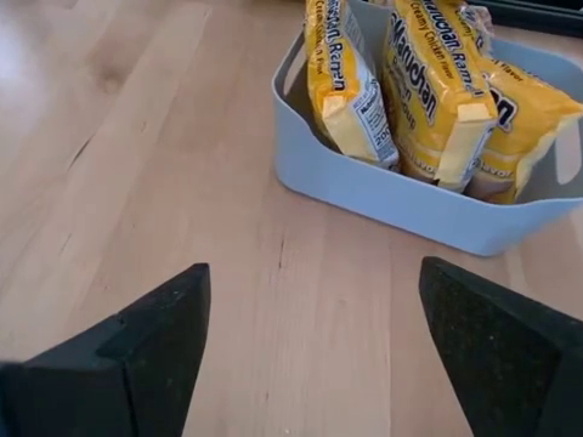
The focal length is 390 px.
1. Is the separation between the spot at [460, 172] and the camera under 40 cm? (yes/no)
Yes.
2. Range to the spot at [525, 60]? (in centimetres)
28.0
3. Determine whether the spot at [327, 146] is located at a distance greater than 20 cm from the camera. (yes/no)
Yes.
